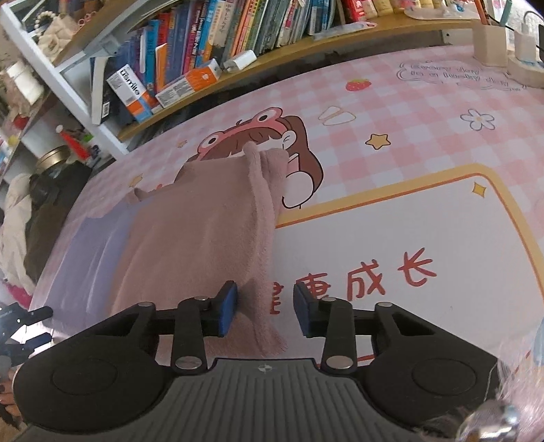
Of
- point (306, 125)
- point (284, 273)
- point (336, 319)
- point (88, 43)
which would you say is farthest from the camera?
point (88, 43)

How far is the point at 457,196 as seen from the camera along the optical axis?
0.539ft

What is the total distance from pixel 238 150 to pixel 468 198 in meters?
0.268

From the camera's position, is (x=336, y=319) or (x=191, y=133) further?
(x=191, y=133)

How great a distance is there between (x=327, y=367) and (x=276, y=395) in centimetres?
1.6

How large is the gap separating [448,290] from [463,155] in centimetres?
13.0

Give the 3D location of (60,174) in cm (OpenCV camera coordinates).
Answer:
(-67.7, -15.5, 61.1)

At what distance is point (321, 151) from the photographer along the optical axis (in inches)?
10.12

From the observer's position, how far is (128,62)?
451mm

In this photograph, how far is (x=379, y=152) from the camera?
22.5 cm

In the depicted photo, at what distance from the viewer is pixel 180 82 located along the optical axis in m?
0.456

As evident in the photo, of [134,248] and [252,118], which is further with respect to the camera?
[252,118]

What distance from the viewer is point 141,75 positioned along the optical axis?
0.478m

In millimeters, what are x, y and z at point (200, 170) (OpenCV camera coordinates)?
(-76, -54, 264)

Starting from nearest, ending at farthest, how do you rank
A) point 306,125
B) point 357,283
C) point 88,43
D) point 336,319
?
point 336,319 → point 357,283 → point 306,125 → point 88,43

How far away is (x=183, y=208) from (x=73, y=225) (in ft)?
1.499

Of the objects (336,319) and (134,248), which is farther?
(134,248)

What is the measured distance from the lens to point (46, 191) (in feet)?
1.727

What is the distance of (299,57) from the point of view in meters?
0.408

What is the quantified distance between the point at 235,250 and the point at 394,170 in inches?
5.94

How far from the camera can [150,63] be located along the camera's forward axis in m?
0.459

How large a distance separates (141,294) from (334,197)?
0.607 ft

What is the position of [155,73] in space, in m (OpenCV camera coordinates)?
(-0.266, -0.345, 0.480)
